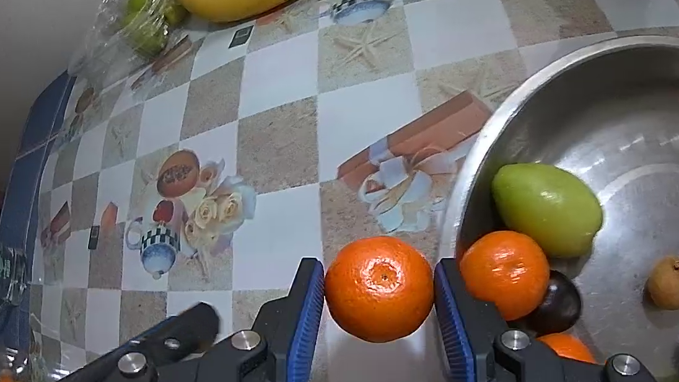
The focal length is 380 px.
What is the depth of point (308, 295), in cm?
10.0
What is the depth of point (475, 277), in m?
0.141
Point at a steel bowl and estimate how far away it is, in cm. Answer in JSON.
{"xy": [674, 133], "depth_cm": 16.3}
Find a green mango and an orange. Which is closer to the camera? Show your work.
Green mango: pixel (543, 203), depth ~ 15.0 cm
Orange: pixel (378, 281), depth ~ 11.5 cm
Compare the depths: 11.5 < 15.0
Closer: orange
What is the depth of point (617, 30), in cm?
19.6
